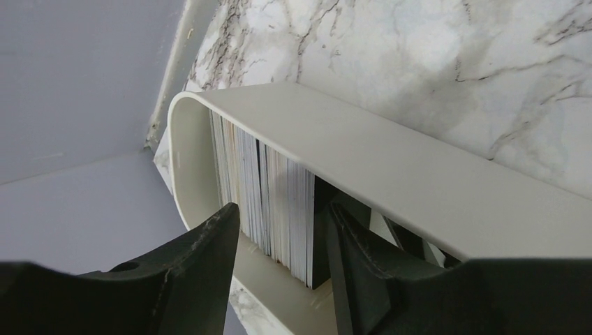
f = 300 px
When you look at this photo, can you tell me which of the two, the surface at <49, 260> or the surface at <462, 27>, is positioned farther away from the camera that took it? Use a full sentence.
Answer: Depth comparison of the surface at <49, 260> and the surface at <462, 27>: the farther is the surface at <49, 260>.
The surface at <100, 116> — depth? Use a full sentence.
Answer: The camera is separated from the surface at <100, 116> by 35.1 centimetres.
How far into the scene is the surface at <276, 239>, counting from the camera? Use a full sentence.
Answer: Looking through the camera, the surface at <276, 239> is about 18.2 centimetres away.
